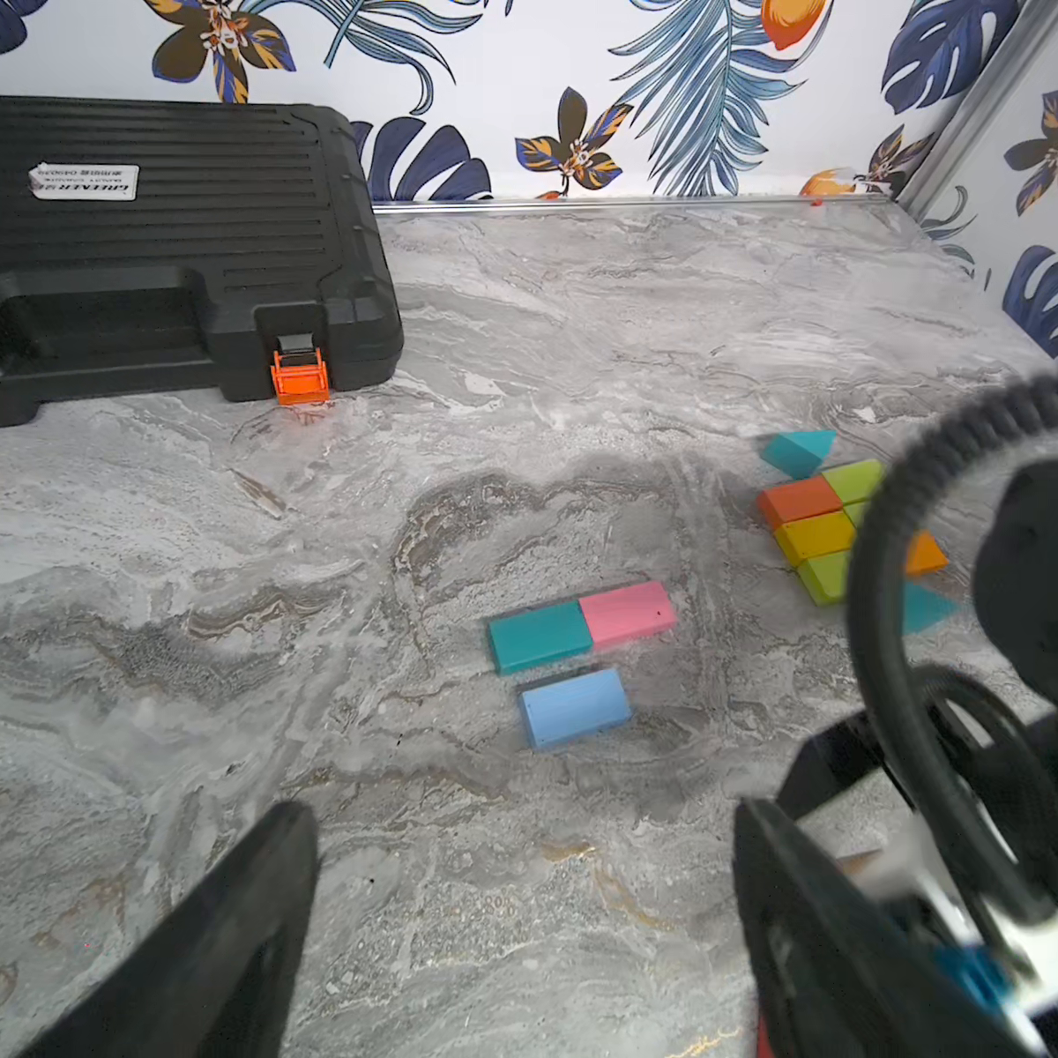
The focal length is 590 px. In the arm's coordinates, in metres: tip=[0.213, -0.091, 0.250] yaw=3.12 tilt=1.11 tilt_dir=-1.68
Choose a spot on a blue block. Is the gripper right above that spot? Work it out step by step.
Blue block: at (571, 707)
Spot straight below the gripper: (438, 922)
Gap right in the picture ~ 0.069 m
Gap up in the picture ~ 0.100 m
Picture right, in the arm's axes = (cos(yaw), sin(yaw)) = (cos(3.12), sin(3.12)) = (-1.000, 0.022)
Picture up, in the arm's axes = (-sin(yaw), cos(yaw)) = (-0.022, -1.000)
Move = gap right * picture right + gap up * picture up = 0.069 * (-1.000, 0.022) + 0.100 * (-0.022, -1.000) = (-0.071, -0.098) m
Target = tip + move = (0.213, -0.091) + (-0.071, -0.098) = (0.142, -0.189) m
Distance to move = sqrt((-0.071)**2 + (-0.098)**2) = 0.121 m
Lined up (within 0.02 m)? 0.121 >= 0.02, so no
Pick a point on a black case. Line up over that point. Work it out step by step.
Black case: at (37, 299)
Spot straight below the gripper: (438, 922)
Gap right in the picture ~ -0.281 m
Gap up in the picture ~ 0.298 m
Picture right, in the arm's axes = (cos(yaw), sin(yaw)) = (cos(3.12), sin(3.12)) = (-1.000, 0.022)
Picture up, in the arm's axes = (-sin(yaw), cos(yaw)) = (-0.022, -1.000)
Move = gap right * picture right + gap up * picture up = -0.281 * (-1.000, 0.022) + 0.298 * (-0.022, -1.000) = (0.274, -0.304) m
Target = tip + move = (0.213, -0.091) + (0.274, -0.304) = (0.487, -0.395) m
Distance to move = sqrt(0.274**2 + (-0.304)**2) = 0.409 m
Already lined up (within 0.02 m)? 0.409 >= 0.02, so no
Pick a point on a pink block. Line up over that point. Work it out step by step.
Pink block: at (630, 614)
Spot straight below the gripper: (438, 922)
Gap right in the picture ~ 0.107 m
Gap up in the picture ~ 0.154 m
Picture right, in the arm's axes = (cos(yaw), sin(yaw)) = (cos(3.12), sin(3.12)) = (-1.000, 0.022)
Picture up, in the arm's axes = (-sin(yaw), cos(yaw)) = (-0.022, -1.000)
Move = gap right * picture right + gap up * picture up = 0.107 * (-1.000, 0.022) + 0.154 * (-0.022, -1.000) = (-0.110, -0.152) m
Target = tip + move = (0.213, -0.091) + (-0.110, -0.152) = (0.103, -0.243) m
Distance to move = sqrt((-0.110)**2 + (-0.152)**2) = 0.188 m
Already lined up (within 0.02 m)? 0.188 >= 0.02, so no
